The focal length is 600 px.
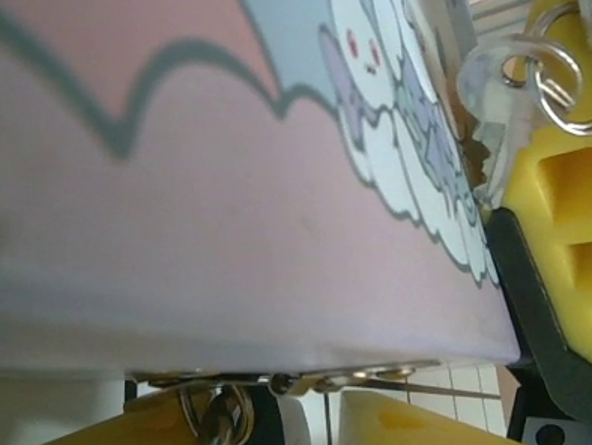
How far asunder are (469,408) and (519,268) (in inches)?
14.02

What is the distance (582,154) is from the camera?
0.281ft

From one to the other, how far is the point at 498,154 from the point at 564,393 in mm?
43

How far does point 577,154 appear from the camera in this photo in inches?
3.39

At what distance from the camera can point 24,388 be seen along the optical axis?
0.324 ft

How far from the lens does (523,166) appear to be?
0.084 meters

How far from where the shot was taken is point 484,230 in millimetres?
93

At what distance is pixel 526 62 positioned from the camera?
2.94 inches

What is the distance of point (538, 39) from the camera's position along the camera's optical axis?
0.073 metres

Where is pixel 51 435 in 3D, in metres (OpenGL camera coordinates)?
(-0.042, -0.037, -0.102)

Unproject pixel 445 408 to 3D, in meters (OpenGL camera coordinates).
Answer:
(0.087, -0.108, -0.355)

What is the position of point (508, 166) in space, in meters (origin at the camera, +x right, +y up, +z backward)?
(0.030, 0.008, -0.084)

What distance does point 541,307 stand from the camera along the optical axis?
0.093 m

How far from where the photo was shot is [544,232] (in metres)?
0.087
